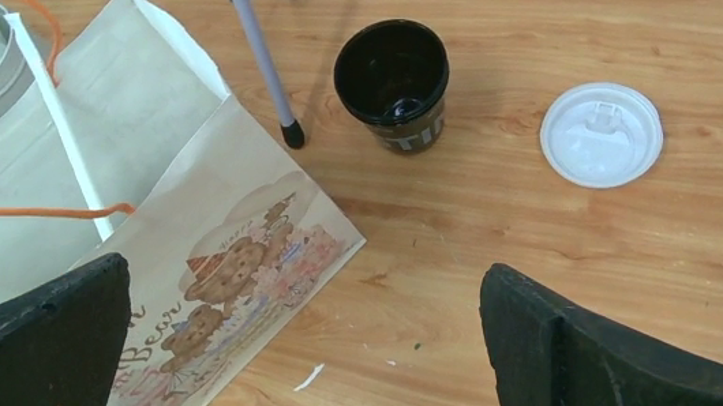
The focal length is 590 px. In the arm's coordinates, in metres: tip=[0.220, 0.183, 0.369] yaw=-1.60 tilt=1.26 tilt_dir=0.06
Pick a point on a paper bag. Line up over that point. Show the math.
Paper bag: at (233, 239)
Where the gripper would land: (449, 373)
Error right in the picture ≈ -0.108 m
Error up in the picture ≈ 0.070 m
Picture right, in the arm's axes = (cos(yaw), sin(yaw)) = (cos(-1.60), sin(-1.60)) = (-0.029, -1.000)
Picture up, in the arm's axes = (-sin(yaw), cos(yaw)) = (1.000, -0.029)
Move = error right * picture right + error up * picture up = -0.108 * (-0.029, -1.000) + 0.070 * (1.000, -0.029) = (0.073, 0.106) m
Goal = tip + move = (0.220, 0.183) + (0.073, 0.106) = (0.293, 0.289) m
Distance to move = sqrt(0.073^2 + 0.106^2) = 0.129 m
Lined up to begin with (within 0.02 m)? 0.129 >= 0.02, so no
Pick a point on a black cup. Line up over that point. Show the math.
Black cup: at (390, 68)
Where the gripper would land: (449, 373)
Error right in the picture ≈ -0.024 m
Error up in the picture ≈ 0.248 m
Picture right, in the arm's axes = (cos(yaw), sin(yaw)) = (cos(-1.60), sin(-1.60)) = (-0.029, -1.000)
Picture up, in the arm's axes = (-sin(yaw), cos(yaw)) = (1.000, -0.029)
Move = error right * picture right + error up * picture up = -0.024 * (-0.029, -1.000) + 0.248 * (1.000, -0.029) = (0.249, 0.017) m
Goal = tip + move = (0.220, 0.183) + (0.249, 0.017) = (0.469, 0.200) m
Distance to move = sqrt(0.249^2 + 0.017^2) = 0.250 m
Lined up to begin with (within 0.02 m)? 0.250 >= 0.02, so no
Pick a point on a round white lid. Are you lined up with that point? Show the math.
Round white lid: at (599, 123)
Where the gripper would land: (449, 373)
Error right in the picture ≈ 0.141 m
Error up in the picture ≈ 0.198 m
Picture right, in the arm's axes = (cos(yaw), sin(yaw)) = (cos(-1.60), sin(-1.60)) = (-0.029, -1.000)
Picture up, in the arm's axes = (-sin(yaw), cos(yaw)) = (1.000, -0.029)
Move = error right * picture right + error up * picture up = 0.141 * (-0.029, -1.000) + 0.198 * (1.000, -0.029) = (0.194, -0.147) m
Goal = tip + move = (0.220, 0.183) + (0.194, -0.147) = (0.414, 0.036) m
Distance to move = sqrt(0.194^2 + (-0.147)^2) = 0.243 m
Lined up (within 0.02 m)? 0.243 >= 0.02, so no
